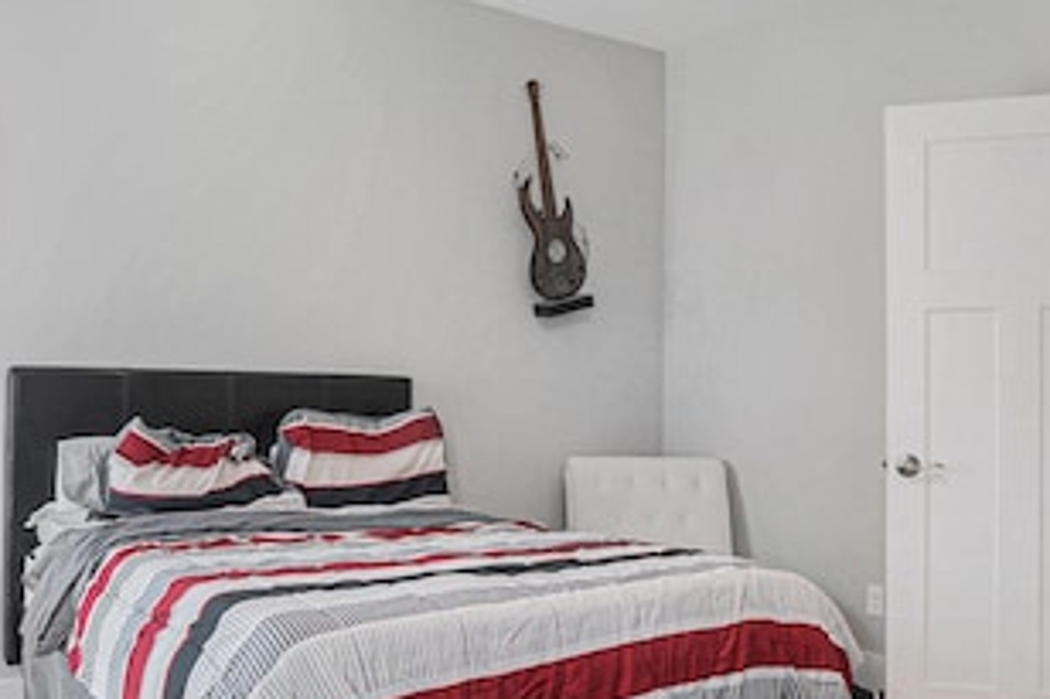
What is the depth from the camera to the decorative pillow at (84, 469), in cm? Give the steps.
Opposite edges: (85, 435), (85, 510)
Real size parallel to the image plane ≈ 23.7 cm
Size in the image = 510 - 435 = 75 px
Focal length ≈ 1050 px
Distance = focal length × real size / size in the image = 1050 × 23.7 / 75 = 331.8 cm
